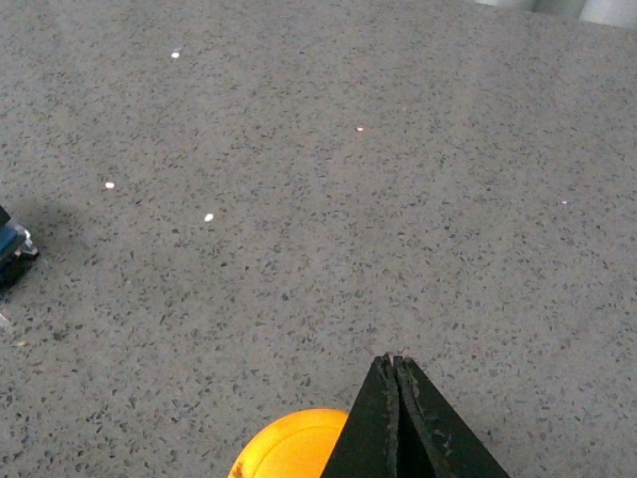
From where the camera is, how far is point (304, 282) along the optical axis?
8.49 inches

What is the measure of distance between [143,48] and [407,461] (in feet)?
1.09

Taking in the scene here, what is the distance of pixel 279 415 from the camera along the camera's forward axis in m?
0.18

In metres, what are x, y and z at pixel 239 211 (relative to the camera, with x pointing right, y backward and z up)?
(-0.038, -0.242, 0.013)

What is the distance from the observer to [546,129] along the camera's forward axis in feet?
0.93

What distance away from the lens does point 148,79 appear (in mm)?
313

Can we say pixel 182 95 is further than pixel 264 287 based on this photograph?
Yes

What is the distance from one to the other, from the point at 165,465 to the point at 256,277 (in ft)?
0.27

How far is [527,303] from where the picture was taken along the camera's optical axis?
20.8cm

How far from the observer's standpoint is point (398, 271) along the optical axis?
0.719 feet

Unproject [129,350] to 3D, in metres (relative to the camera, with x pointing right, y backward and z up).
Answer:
(-0.075, -0.195, -0.045)

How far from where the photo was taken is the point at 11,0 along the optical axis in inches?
14.78

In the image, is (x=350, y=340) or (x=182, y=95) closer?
(x=350, y=340)

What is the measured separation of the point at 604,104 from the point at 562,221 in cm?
11.1

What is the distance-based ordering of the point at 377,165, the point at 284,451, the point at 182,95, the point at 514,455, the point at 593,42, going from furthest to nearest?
the point at 593,42 → the point at 182,95 → the point at 377,165 → the point at 514,455 → the point at 284,451

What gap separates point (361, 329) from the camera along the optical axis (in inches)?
7.91

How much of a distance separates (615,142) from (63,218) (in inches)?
11.75

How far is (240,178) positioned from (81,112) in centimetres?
11.2

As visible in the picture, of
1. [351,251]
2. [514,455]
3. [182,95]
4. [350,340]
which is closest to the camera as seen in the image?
[514,455]

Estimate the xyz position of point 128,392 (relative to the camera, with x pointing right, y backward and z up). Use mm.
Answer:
(-72, -184, -58)

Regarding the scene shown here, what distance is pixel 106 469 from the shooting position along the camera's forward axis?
6.57 inches

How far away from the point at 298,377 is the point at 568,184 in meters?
0.17
